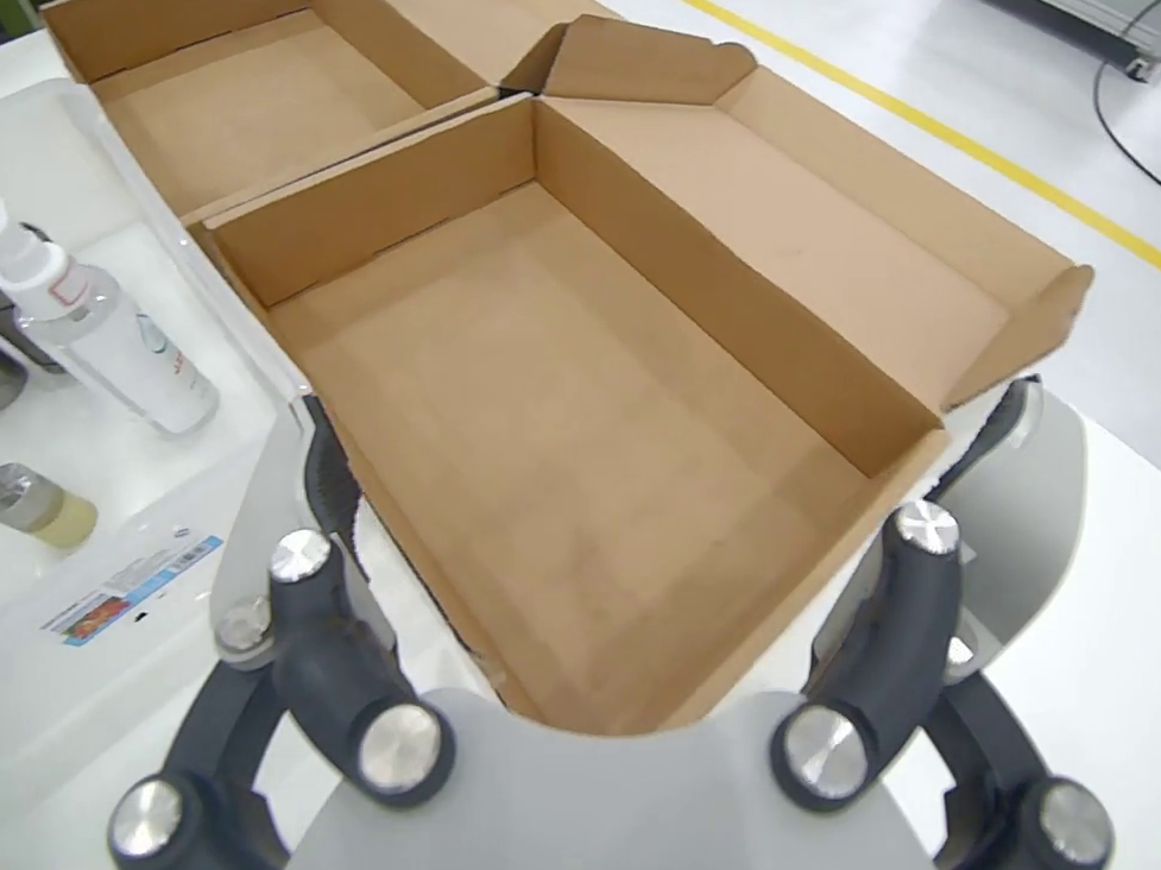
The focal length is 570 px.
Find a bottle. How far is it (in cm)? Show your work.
Position in the image: (89, 327)
Edges: (49, 354), (120, 287)
Apparent span = sqrt((120 - 49)**2 + (354 - 287)**2) = 98 px
Real span ~ 4.0 cm
Depth = focal length * real span / apparent span = 570 * 4.0 / 98 = 23.3 cm
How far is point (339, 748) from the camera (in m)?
0.062
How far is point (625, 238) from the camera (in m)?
0.384
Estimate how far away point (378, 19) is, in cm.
45.1
